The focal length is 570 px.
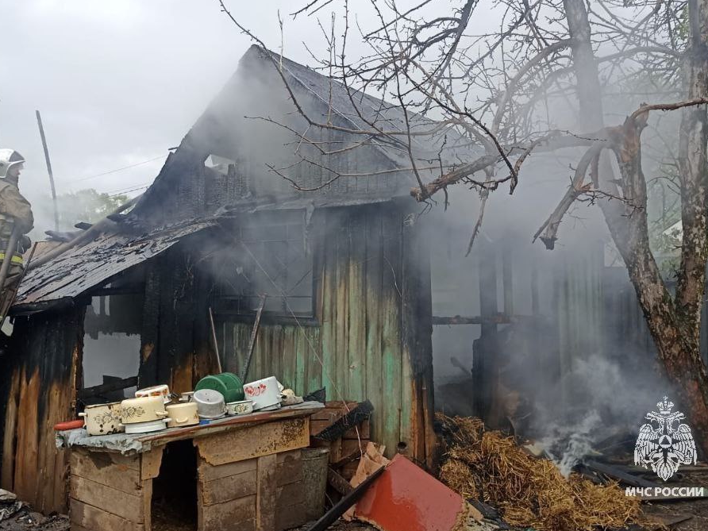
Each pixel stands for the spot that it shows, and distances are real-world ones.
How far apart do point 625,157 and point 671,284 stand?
5717 mm

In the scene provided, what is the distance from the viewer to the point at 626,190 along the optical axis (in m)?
5.93

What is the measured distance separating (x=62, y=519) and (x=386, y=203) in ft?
16.5

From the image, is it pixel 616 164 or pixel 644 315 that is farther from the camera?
pixel 616 164

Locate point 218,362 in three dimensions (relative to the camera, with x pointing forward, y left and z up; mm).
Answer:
(7586, 1829, -1304)

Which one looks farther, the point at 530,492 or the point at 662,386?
the point at 662,386

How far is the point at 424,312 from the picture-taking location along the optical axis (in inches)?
255

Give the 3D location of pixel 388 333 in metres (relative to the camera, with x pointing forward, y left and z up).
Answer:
(6.48, -0.38, -0.77)

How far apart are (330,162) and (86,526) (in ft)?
15.8

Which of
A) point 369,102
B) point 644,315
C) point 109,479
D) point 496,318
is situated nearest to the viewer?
point 109,479

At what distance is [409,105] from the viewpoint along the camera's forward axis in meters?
5.64

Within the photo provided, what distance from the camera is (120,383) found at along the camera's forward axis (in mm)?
7213

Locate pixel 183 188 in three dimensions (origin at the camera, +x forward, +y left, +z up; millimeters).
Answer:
(8918, 2709, 1224)

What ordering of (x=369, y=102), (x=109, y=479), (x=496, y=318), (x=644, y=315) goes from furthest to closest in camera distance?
(x=369, y=102)
(x=496, y=318)
(x=644, y=315)
(x=109, y=479)

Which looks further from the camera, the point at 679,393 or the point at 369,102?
the point at 369,102

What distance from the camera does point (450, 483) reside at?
614cm

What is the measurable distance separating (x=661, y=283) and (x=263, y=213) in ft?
14.9

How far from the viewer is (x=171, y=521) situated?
601cm

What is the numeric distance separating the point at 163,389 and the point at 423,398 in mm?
2766

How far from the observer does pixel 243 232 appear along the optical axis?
7.79 meters

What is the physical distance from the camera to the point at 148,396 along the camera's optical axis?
5018 mm

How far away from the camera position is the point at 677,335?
5.84 meters

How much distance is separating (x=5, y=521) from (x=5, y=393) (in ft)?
5.87
